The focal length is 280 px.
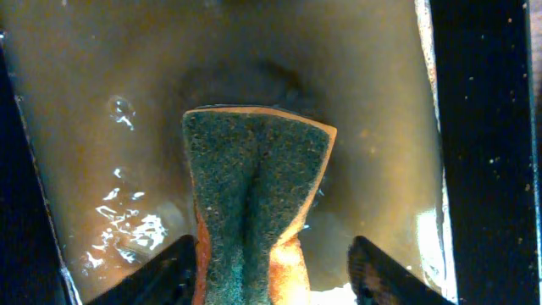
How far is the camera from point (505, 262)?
0.332ft

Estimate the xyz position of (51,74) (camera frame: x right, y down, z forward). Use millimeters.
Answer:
(-89, -32, 109)

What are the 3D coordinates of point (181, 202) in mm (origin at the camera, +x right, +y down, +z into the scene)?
(-40, 21, 120)

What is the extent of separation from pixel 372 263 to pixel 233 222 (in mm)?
46

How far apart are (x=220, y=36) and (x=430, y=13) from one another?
3.42 inches

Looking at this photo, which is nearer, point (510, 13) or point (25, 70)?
point (510, 13)

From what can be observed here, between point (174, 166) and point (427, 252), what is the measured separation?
0.122 meters

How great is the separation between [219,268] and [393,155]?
3.40 inches

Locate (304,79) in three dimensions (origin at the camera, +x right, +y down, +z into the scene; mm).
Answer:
(13, -31, 116)

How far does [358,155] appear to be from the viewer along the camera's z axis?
121mm

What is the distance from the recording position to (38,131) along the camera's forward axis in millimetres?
111

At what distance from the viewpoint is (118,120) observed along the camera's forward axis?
11.4 centimetres

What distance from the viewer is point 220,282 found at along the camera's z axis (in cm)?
9.3

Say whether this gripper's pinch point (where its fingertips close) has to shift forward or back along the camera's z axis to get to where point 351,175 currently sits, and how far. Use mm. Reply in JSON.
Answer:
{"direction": "forward", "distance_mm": 27}

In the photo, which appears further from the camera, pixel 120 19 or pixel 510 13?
pixel 120 19

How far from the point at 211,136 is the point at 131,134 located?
0.045 metres

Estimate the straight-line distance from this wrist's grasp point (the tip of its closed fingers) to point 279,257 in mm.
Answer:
4

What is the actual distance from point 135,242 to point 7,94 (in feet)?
0.250

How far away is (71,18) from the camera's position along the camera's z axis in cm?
10.7

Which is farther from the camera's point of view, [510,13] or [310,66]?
[310,66]

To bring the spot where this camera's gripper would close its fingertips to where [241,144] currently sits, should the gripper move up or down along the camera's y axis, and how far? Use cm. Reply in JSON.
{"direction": "up", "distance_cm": 3.7}

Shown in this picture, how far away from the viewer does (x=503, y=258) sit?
10.2cm

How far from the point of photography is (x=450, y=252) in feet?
0.412

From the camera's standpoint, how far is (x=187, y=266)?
0.089 metres

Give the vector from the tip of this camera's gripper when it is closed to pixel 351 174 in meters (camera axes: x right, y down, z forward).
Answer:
(0.036, -0.025, 0.027)
